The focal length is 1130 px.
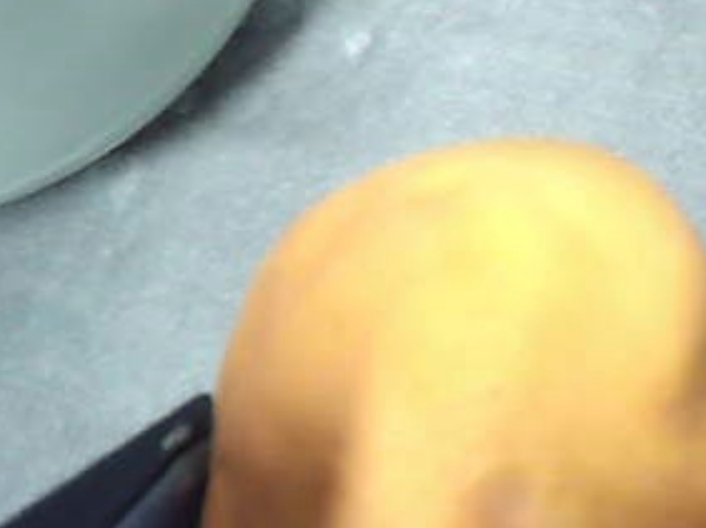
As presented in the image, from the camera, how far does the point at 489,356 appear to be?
0.091m

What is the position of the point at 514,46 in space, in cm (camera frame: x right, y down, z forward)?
(4.8, -6.5, 33.1)

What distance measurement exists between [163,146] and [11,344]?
0.242ft

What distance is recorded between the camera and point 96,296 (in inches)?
13.76

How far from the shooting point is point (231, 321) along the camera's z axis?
0.337 metres

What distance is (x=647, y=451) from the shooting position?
9.1 centimetres

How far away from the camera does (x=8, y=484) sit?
13.57 inches

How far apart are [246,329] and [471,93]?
0.231 metres

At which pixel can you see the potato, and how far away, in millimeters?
(491, 364), 91 millimeters

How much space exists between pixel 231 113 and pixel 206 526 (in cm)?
25.0

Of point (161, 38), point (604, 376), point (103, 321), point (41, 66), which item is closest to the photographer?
point (604, 376)

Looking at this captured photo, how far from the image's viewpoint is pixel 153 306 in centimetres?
34.4

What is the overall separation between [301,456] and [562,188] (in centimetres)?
3.4

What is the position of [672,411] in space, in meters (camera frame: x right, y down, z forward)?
(0.027, 0.013, 0.093)

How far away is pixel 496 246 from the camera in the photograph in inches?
3.83

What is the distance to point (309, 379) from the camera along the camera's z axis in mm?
98

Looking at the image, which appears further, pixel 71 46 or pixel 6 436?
pixel 6 436

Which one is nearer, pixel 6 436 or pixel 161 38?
pixel 161 38
